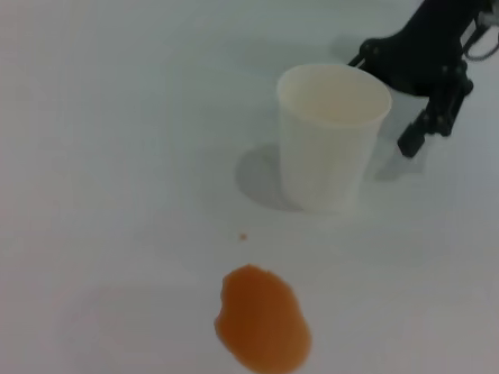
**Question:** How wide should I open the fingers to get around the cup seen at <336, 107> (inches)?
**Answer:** The cup seen at <336, 107>: about 2.4 in.

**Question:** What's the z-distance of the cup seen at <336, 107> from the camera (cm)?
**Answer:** I'd estimate 45.0 cm.

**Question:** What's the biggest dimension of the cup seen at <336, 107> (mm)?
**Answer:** I'd put the cup seen at <336, 107> at 100 mm.

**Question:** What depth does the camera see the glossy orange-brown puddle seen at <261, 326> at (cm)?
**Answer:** It's about 38.0 cm away.

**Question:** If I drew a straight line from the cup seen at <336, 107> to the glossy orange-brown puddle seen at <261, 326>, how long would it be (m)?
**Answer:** approx 0.150 m

